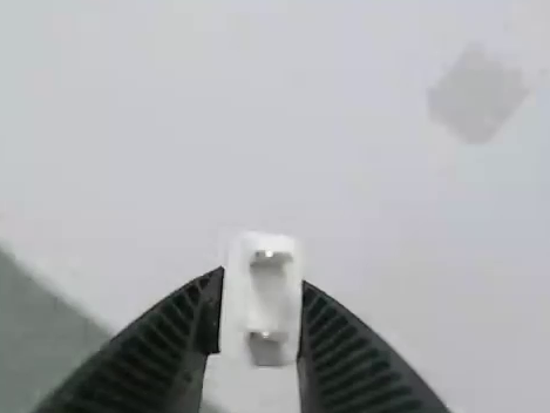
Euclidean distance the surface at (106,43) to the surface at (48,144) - 4.2 inches
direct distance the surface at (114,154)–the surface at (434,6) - 12.2 inches
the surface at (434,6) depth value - 17.4 inches
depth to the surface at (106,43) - 18.7 inches
